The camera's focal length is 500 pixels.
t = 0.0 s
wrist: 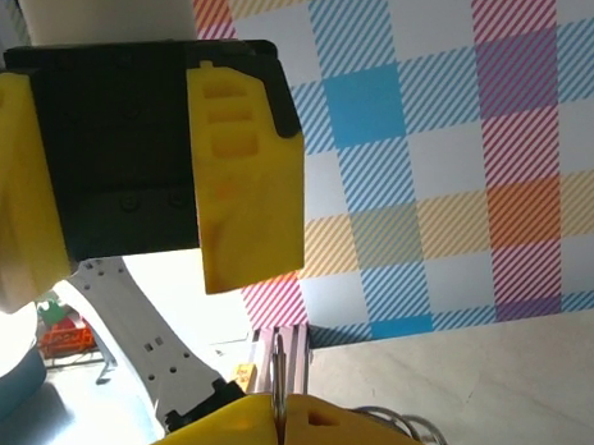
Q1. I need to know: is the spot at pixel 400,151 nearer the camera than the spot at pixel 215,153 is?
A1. no

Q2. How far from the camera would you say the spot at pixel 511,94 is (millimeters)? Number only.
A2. 594

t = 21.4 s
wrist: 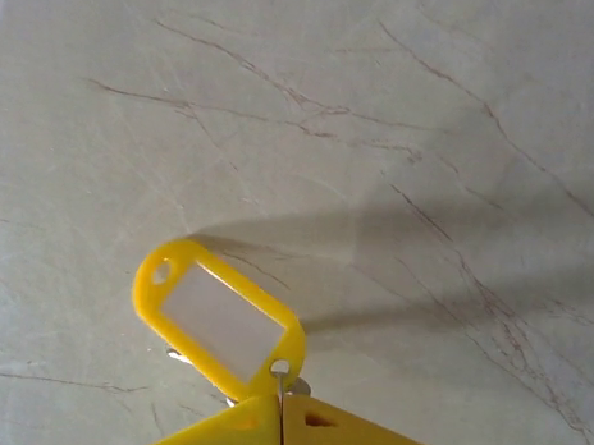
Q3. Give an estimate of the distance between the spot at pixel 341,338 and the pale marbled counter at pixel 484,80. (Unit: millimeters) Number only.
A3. 64

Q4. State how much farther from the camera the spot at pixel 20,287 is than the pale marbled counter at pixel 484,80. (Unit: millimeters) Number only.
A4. 34

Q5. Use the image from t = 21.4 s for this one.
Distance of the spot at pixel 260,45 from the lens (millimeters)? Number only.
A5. 110

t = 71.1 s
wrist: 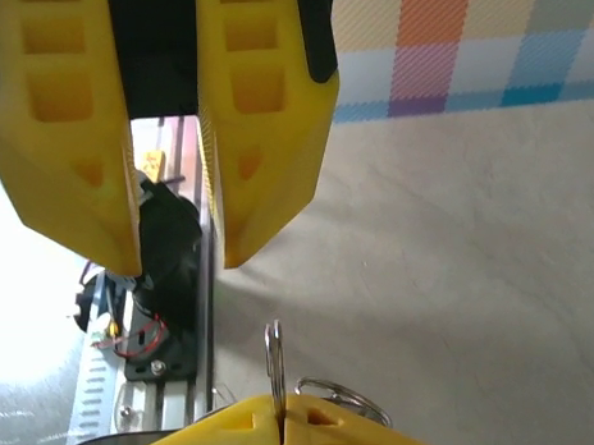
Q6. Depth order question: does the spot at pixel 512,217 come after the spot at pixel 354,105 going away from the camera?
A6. no

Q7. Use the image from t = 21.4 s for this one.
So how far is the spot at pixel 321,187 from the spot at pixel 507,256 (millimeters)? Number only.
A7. 42

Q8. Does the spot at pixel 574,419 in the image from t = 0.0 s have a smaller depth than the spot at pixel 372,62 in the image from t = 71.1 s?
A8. yes

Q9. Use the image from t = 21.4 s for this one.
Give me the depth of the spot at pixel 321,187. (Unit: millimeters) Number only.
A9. 113

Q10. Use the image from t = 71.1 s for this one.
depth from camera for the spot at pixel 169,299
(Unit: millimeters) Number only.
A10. 487

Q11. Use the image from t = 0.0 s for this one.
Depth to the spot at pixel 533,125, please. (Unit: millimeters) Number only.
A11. 608

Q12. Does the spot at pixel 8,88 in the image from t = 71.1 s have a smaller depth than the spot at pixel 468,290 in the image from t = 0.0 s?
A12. yes

